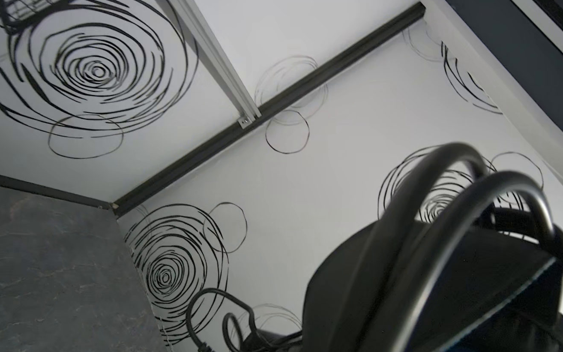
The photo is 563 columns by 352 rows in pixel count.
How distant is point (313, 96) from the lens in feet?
2.575

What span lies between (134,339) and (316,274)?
0.614m

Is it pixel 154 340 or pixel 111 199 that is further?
pixel 111 199

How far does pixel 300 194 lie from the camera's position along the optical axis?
71.9 cm

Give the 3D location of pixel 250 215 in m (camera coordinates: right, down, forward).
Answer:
(-0.075, 0.097, 0.734)

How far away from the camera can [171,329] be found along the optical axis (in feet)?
2.298

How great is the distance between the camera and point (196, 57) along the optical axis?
574 mm

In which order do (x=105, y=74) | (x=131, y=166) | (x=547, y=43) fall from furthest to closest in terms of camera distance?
(x=547, y=43)
(x=131, y=166)
(x=105, y=74)

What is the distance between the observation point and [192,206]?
2.551 ft

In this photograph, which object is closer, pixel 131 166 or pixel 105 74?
pixel 105 74

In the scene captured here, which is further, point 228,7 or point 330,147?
point 330,147

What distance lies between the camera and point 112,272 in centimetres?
62.3

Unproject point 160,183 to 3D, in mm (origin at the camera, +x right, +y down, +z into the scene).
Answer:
(-310, 21, 787)

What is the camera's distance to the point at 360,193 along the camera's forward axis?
2.250 feet

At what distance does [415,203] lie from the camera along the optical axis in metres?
0.076

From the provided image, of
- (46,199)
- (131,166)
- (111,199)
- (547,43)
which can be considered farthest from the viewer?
(547,43)

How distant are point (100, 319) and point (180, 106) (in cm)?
40.9

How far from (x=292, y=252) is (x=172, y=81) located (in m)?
0.425

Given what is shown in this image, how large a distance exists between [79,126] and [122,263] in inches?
11.09

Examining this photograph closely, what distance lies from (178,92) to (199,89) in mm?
42

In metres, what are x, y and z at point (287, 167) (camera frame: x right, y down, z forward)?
(0.020, -0.018, 0.747)

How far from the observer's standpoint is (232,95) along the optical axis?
694mm

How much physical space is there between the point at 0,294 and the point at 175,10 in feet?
1.489
